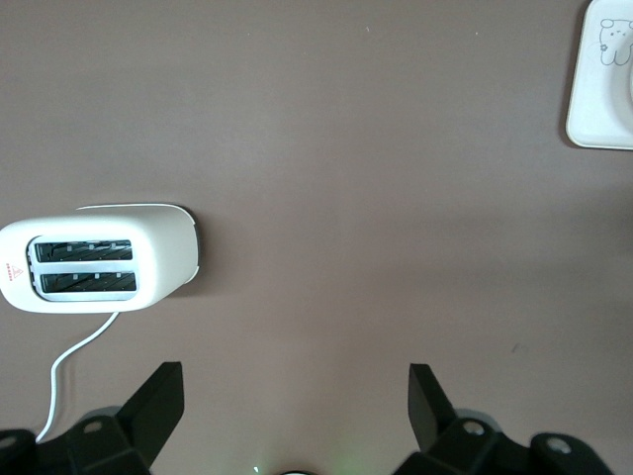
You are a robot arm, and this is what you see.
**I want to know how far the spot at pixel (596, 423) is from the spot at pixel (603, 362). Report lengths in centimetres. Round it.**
12 centimetres

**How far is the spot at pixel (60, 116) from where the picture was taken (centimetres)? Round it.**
62 centimetres

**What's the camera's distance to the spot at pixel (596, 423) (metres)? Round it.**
0.68 metres

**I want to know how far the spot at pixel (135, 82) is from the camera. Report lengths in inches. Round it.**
24 inches

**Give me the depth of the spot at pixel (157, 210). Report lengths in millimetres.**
586 millimetres

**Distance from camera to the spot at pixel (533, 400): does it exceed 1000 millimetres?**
no

